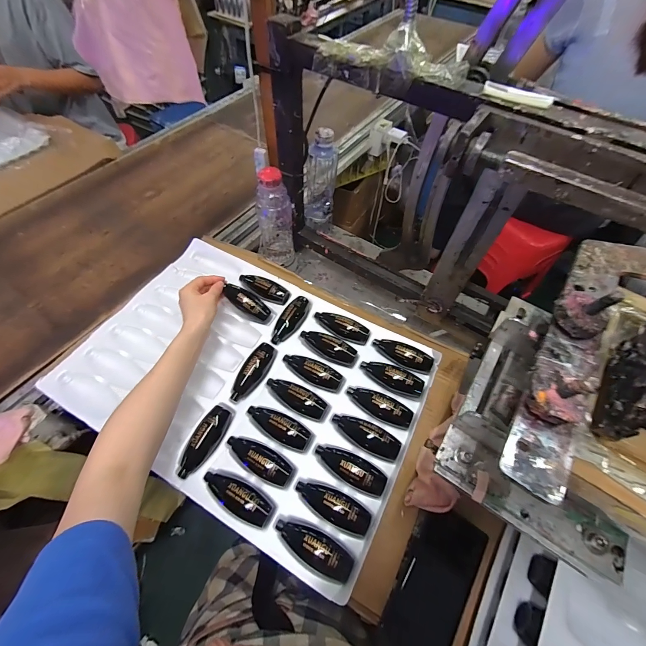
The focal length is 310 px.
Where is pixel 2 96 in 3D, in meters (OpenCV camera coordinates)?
(-1.014, -0.718, 0.988)

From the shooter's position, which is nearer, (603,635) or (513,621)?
(603,635)

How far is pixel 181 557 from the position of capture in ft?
3.67

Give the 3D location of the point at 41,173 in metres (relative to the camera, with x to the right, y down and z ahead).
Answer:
(-0.813, -0.433, 0.901)

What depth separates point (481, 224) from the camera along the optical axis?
391mm

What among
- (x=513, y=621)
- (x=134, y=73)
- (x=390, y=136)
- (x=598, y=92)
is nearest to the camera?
(x=513, y=621)

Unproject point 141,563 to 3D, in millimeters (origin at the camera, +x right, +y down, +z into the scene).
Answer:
(-640, 849, 1101)

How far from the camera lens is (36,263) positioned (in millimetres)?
715

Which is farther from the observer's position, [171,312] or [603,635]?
[171,312]

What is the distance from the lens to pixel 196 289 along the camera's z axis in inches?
20.01

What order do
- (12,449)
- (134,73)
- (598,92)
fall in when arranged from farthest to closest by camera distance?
1. (598,92)
2. (12,449)
3. (134,73)

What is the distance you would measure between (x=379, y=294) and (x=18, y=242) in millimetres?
856

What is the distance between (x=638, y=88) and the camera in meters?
0.77

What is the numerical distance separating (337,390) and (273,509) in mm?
185

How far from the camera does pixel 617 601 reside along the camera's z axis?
1.001 ft

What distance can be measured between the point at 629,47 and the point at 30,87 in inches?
68.17

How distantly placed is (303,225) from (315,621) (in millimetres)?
639

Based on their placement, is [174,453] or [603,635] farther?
[174,453]

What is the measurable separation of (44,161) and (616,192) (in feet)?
4.24

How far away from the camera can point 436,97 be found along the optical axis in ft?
1.11

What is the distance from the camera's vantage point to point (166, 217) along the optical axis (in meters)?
0.79

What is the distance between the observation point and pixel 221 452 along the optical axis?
0.45m

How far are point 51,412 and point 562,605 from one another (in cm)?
77.7
